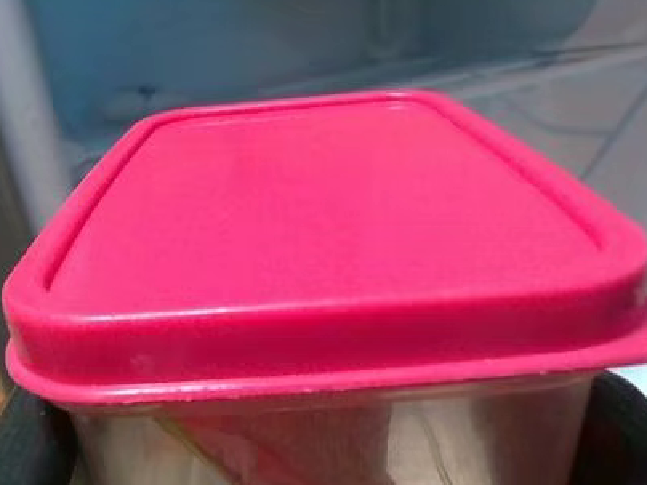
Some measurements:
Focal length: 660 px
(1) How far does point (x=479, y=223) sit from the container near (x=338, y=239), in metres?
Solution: 0.015 m
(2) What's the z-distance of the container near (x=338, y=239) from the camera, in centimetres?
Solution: 6.9 cm
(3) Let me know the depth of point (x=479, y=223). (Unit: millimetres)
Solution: 72 mm
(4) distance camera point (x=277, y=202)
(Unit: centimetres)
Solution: 8.2 cm
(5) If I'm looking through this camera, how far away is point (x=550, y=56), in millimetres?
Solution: 470 mm
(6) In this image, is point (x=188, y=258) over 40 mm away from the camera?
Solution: Yes
